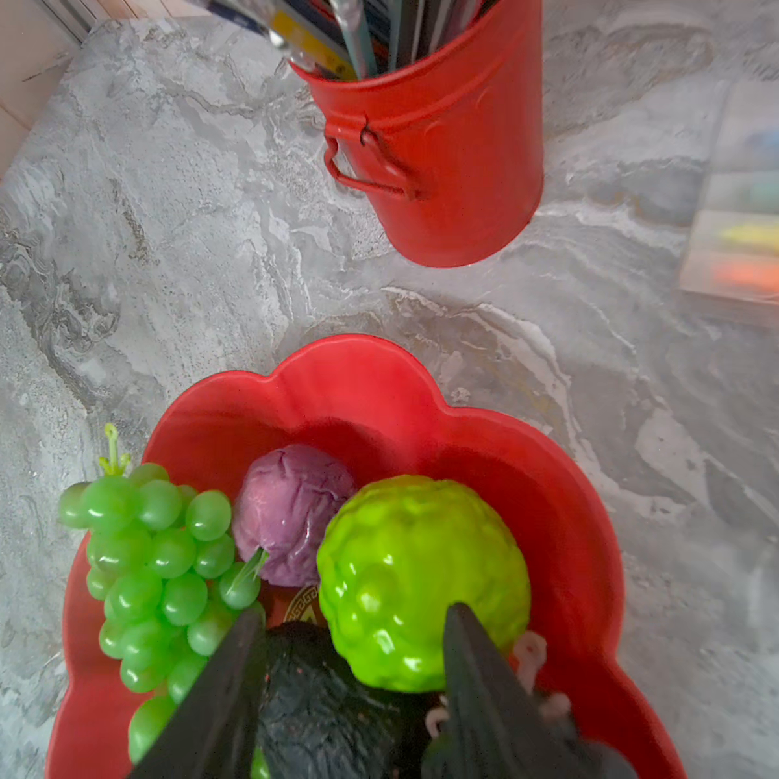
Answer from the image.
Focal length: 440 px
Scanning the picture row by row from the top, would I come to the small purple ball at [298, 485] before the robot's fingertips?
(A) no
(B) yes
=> (B)
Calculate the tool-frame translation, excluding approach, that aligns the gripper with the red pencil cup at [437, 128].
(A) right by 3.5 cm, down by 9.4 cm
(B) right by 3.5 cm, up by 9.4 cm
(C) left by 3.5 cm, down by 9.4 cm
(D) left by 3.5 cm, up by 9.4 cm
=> (B)
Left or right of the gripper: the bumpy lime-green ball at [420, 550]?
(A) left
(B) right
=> (B)
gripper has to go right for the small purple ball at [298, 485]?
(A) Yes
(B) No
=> (B)
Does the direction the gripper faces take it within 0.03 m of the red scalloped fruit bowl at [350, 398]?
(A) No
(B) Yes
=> (B)
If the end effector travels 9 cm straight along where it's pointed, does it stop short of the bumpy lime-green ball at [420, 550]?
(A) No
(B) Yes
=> (A)
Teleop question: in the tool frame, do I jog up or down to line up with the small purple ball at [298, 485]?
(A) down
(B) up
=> (A)
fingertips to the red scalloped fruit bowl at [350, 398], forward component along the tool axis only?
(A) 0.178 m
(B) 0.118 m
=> (B)
